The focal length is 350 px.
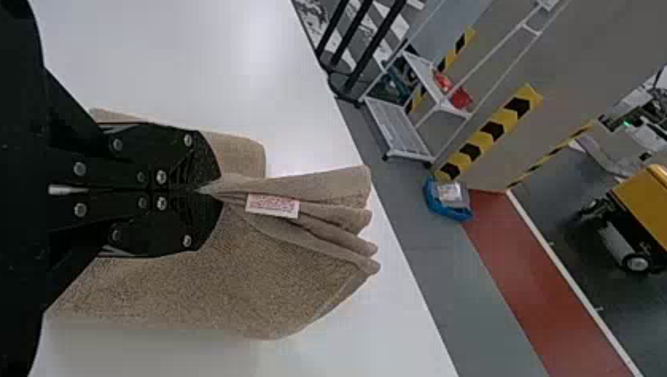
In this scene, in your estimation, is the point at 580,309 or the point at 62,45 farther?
the point at 580,309

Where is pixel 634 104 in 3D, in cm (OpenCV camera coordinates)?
(626.5, -175.7, 705.2)

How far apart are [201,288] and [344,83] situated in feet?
8.12

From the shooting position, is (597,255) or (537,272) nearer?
(537,272)

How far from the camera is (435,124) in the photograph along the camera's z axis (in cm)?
239.3

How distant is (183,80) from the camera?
488mm

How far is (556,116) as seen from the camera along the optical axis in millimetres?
2093

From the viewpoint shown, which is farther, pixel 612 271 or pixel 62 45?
pixel 612 271

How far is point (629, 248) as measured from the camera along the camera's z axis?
10.933 ft

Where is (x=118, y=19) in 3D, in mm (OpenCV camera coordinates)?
(-312, -245, 500)

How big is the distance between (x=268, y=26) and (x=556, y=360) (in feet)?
6.88

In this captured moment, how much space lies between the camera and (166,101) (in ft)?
1.46

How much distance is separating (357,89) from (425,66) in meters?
0.58

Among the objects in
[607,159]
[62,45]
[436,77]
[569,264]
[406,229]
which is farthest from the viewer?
[607,159]

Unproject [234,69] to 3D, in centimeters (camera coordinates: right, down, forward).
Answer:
(-16.1, -19.5, 56.3)

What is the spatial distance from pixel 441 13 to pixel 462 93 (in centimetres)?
79.5

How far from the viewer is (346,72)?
8.904ft

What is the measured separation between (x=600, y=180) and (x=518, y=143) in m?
3.45

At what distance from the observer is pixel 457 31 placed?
2335mm

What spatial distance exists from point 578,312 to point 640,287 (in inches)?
52.80

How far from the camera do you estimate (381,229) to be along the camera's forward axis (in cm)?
49.0

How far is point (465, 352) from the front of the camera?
1.52 metres

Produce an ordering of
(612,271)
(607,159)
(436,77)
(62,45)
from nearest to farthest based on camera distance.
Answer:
1. (62,45)
2. (436,77)
3. (612,271)
4. (607,159)
